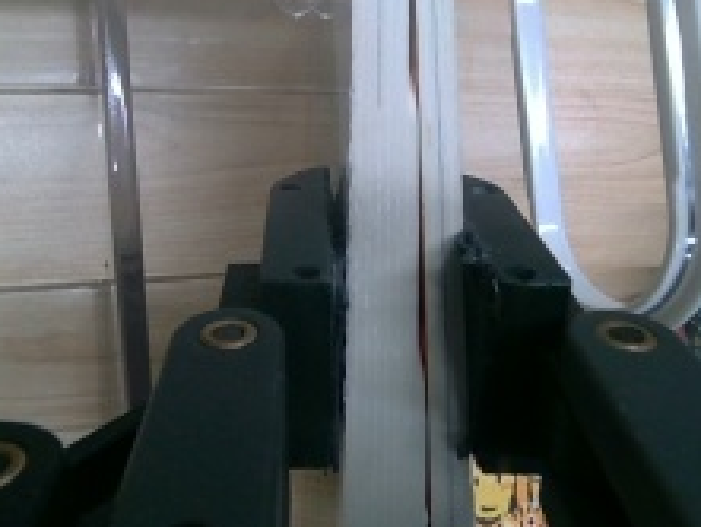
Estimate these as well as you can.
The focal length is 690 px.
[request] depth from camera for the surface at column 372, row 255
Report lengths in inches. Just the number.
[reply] 3.6
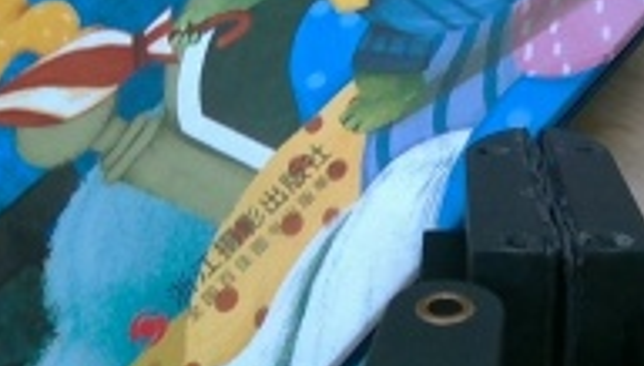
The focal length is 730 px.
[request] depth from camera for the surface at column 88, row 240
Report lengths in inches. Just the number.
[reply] 4.8
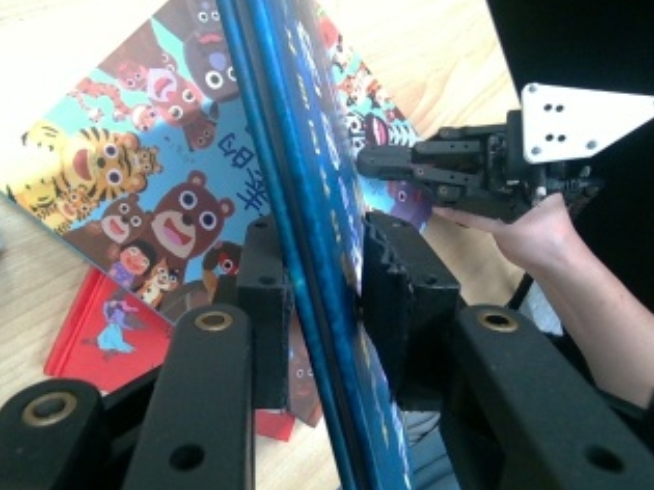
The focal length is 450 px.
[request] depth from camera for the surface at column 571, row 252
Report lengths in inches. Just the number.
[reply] 14.9
